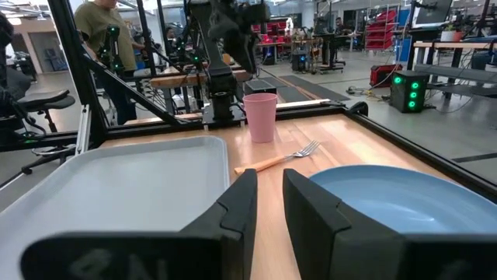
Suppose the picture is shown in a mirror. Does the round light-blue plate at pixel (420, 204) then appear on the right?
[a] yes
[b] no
b
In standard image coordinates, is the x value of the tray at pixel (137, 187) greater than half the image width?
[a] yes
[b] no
b
